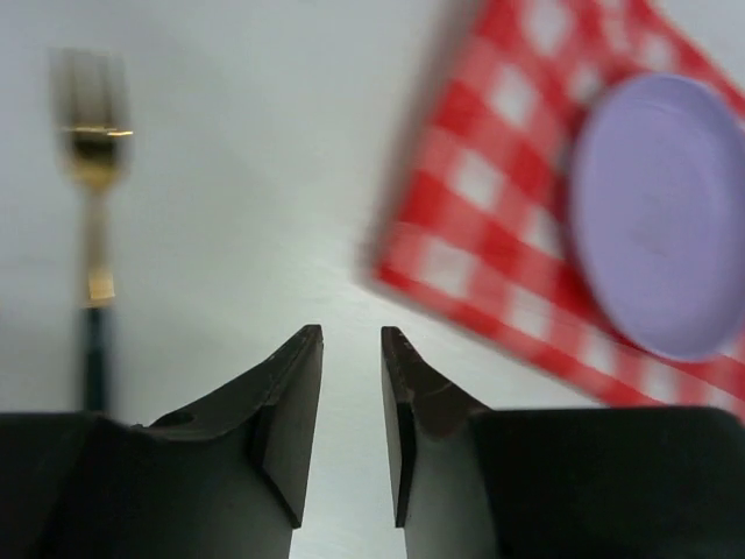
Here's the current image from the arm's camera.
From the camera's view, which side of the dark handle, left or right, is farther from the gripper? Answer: Left
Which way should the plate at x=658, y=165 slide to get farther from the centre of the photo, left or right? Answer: Right
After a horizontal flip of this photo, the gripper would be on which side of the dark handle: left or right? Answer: Left
